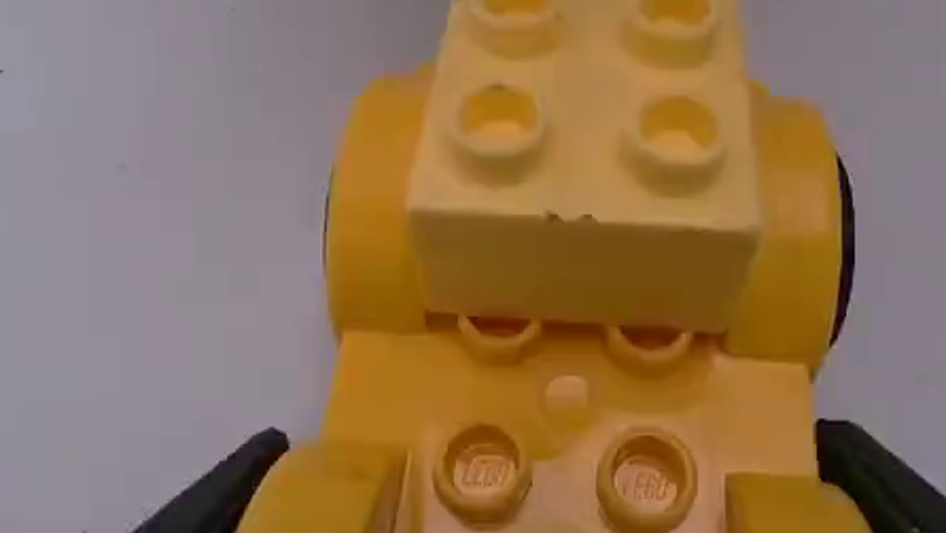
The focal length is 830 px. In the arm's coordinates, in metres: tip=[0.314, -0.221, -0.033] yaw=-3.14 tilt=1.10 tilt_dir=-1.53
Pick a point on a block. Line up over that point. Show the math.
Block: pixel (584, 268)
Spot straight below the gripper: (554, 472)
Gap right in the image ≈ 0.004 m
Gap up in the image ≈ 0.010 m
Image right, in the arm's axes = (cos(yaw), sin(yaw)) = (cos(-3.14), sin(-3.14)) = (-1.000, -0.002)
Image up, in the arm's axes = (-sin(yaw), cos(yaw)) = (0.002, -1.000)
Move = gap right * image right + gap up * image up = 0.004 * (-1.000, -0.002) + 0.010 * (0.002, -1.000) = (-0.004, -0.010) m
Target = tip + move = (0.314, -0.221) + (-0.004, -0.010) = (0.310, -0.231) m
Length of the move = sqrt((-0.004)^2 + (-0.010)^2) = 0.011 m
Lined up before the move (within 0.02 m)? 0.011 < 0.02, so yes
